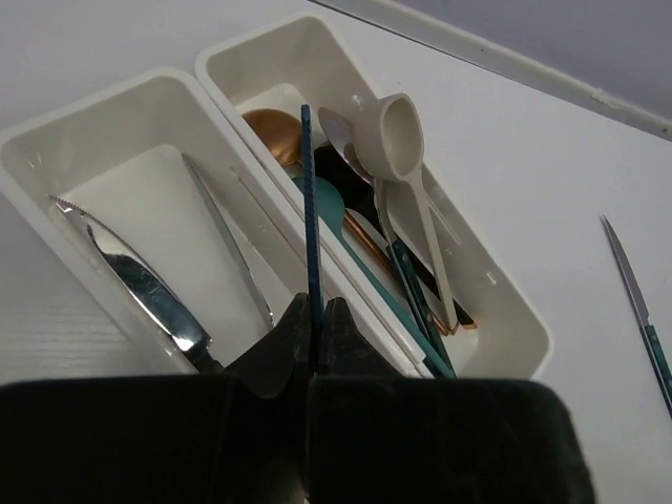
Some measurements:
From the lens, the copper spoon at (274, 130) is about 262 mm away.
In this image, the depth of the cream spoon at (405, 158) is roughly 239 mm.
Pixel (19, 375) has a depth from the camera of 197 mm.
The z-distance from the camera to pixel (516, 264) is 357 mm.
